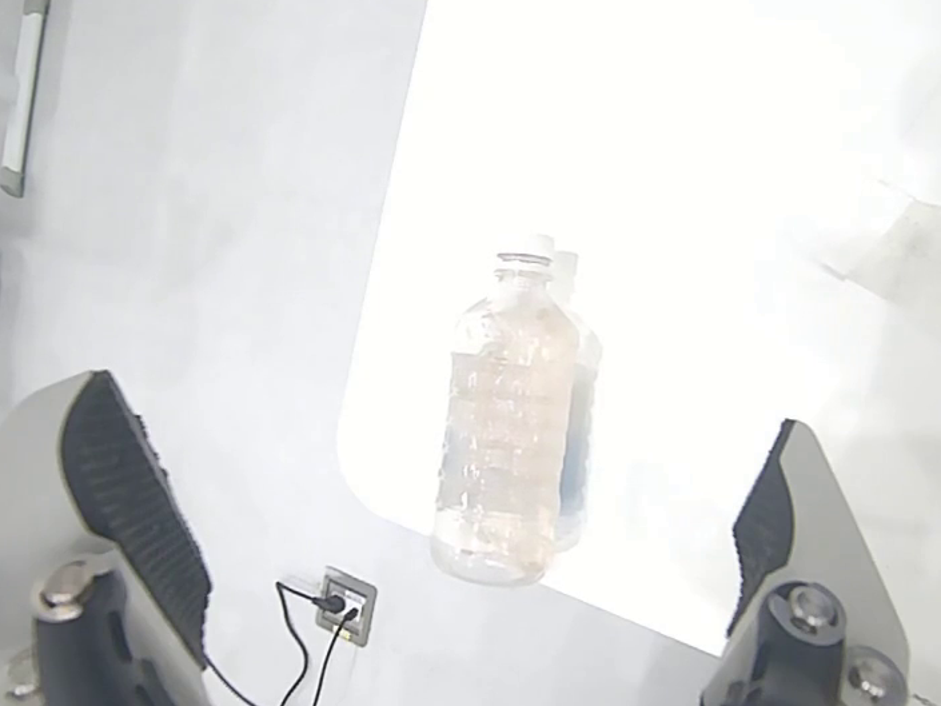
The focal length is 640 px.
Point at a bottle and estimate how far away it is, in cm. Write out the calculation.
Pixel: (514, 342)
Endpoints: (449, 403), (567, 416)
Apparent span = sqrt((567 - 449)^2 + (416 - 403)^2) = 119 px
Physical span: about 6.4 cm
Depth = focal length * physical span / apparent span = 640 * 6.4 / 119 = 34.4 cm
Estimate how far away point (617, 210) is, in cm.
34.4
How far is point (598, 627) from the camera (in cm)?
98.7
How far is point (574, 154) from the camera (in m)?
0.353
